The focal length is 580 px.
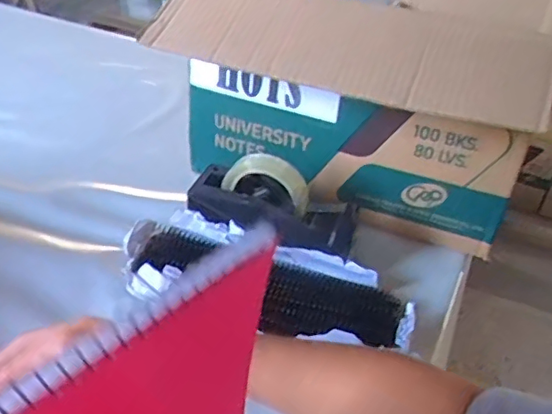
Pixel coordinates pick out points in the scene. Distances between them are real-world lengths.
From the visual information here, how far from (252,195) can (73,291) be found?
22.5cm

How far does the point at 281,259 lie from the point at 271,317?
7.9 centimetres

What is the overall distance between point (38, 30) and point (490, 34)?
1.05 m

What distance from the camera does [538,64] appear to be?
60.7 centimetres

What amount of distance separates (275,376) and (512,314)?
1.62 meters

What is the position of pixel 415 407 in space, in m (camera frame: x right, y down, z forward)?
(0.093, 0.133, 0.385)

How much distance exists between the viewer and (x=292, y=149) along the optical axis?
2.503ft

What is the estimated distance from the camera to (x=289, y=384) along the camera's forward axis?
1.282 feet

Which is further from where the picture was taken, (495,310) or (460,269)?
(495,310)

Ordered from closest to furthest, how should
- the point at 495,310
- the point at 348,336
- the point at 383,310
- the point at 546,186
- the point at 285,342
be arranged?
the point at 285,342, the point at 348,336, the point at 383,310, the point at 495,310, the point at 546,186

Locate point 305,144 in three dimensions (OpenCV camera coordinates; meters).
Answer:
(0.038, -0.081, 0.752)

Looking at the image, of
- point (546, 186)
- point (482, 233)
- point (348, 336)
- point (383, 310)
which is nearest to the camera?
point (348, 336)

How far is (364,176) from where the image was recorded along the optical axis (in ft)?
2.43

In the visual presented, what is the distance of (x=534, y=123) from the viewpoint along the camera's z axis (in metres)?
0.71

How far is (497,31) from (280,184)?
10.84 inches

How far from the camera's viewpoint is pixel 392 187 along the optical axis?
73.8 centimetres

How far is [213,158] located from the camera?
32.19 inches

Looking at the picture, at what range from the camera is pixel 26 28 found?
51.35 inches

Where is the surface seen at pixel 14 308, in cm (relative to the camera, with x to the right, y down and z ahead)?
(-27.8, 10.8, 61.4)

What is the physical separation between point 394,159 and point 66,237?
0.42 m

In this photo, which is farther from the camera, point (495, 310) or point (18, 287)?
point (495, 310)

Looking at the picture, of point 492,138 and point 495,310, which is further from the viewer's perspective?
point 495,310

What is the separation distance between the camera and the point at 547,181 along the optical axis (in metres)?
2.00
